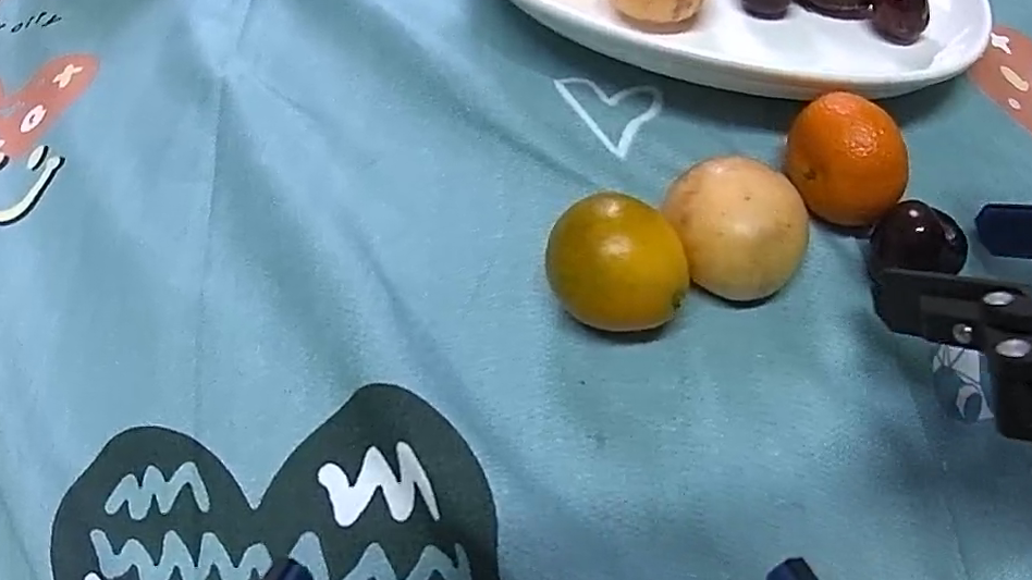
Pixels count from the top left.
Which is nearest the camera out of the yellow fruit at pixel (618, 266) and the white oval plate?

The yellow fruit

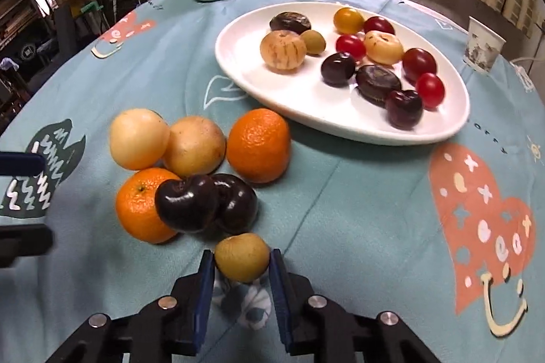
Which is nearest the camera out of the red tomato at pixel (429, 86) and the small yellow fruit at pixel (243, 255)?

The small yellow fruit

